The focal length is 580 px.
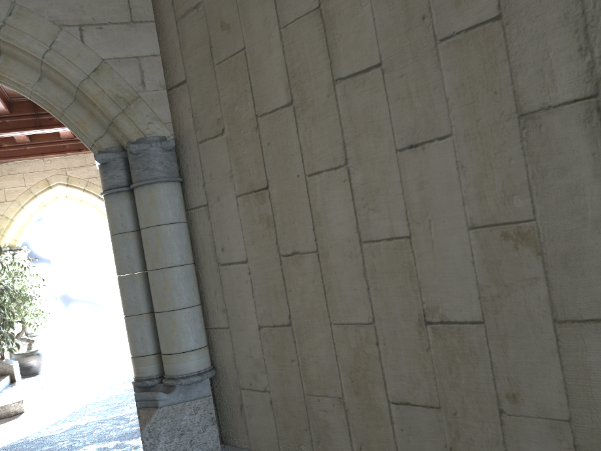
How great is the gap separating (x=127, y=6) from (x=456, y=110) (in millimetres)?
2009

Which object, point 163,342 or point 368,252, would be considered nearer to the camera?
point 368,252

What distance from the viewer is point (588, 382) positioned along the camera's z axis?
184 cm

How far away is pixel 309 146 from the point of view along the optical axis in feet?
8.54

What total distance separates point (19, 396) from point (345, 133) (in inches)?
173

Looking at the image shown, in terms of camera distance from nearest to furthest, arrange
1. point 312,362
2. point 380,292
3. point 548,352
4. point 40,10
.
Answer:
1. point 548,352
2. point 380,292
3. point 312,362
4. point 40,10

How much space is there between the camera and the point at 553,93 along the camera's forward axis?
6.09 feet

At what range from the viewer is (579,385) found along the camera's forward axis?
1867 mm

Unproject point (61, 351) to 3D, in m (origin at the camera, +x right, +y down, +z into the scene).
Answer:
(-3.99, 2.10, 9.57)

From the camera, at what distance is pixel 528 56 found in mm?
1904

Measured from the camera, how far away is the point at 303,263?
269 cm

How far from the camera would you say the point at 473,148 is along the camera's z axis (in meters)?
2.06

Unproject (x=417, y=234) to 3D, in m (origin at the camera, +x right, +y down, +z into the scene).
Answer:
(0.45, 0.04, 2.25)

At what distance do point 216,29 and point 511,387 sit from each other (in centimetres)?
217

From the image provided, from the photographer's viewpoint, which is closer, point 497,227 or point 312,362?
point 497,227

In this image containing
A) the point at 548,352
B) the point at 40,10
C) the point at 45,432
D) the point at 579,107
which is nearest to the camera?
the point at 579,107

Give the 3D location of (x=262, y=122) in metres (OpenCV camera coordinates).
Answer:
(-0.18, -0.49, 2.80)

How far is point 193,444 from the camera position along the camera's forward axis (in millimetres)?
3061

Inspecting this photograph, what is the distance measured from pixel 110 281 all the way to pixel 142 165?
7732mm

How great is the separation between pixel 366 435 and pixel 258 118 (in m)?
1.55

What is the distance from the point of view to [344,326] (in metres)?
2.55

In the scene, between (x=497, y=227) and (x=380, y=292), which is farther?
(x=380, y=292)

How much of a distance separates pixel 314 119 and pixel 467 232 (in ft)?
2.84
